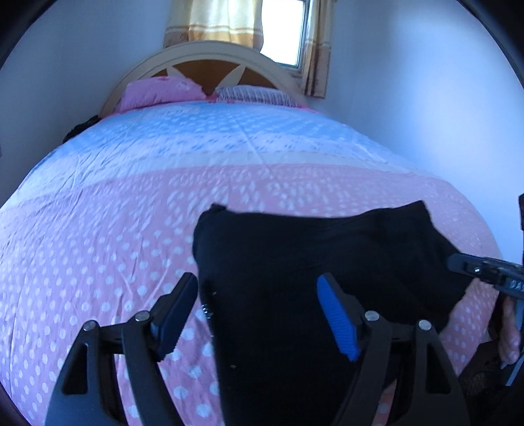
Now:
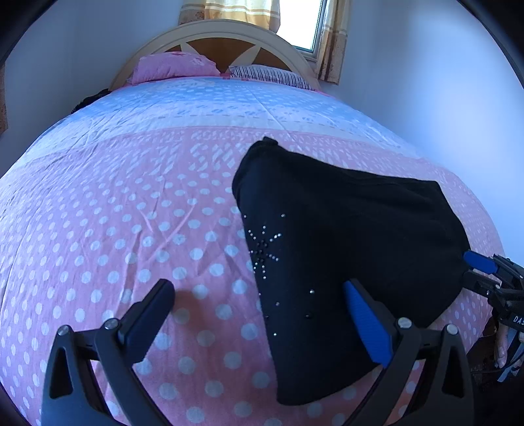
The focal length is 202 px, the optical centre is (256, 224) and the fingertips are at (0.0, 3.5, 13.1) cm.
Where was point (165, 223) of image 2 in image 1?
[143, 287]
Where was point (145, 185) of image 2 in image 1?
[124, 243]
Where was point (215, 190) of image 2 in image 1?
[188, 248]
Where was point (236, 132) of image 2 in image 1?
[213, 174]
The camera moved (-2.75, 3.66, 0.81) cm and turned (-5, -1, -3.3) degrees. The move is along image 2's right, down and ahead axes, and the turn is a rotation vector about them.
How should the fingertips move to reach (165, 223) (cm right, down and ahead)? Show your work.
Same point in image 1: (143, 287)
Lens distortion: too large to triangulate
Depth: about 14.7 cm
Right of the camera: about -7.1 cm
Down from the camera: about 0.0 cm
From the fingertips = (right, down, depth) - fingertips = (-7.1, 0.0, 14.7) - (0.0, 3.5, 13.1) = (-7.1, -3.5, 1.6) cm
If I closed now, would that point be between the fingertips? no
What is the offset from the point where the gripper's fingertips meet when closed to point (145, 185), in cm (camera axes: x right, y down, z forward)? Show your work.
Same point in image 1: (124, 243)
Lens distortion: too large to triangulate
Depth: about 17.9 cm
Right of the camera: about -11.2 cm
Down from the camera: about -4.0 cm
From the fingertips = (right, down, depth) - fingertips = (-11.2, -4.0, 17.9) - (0.0, 3.5, 13.1) = (-11.2, -7.5, 4.8) cm
If I closed now, would that point be between the fingertips? no
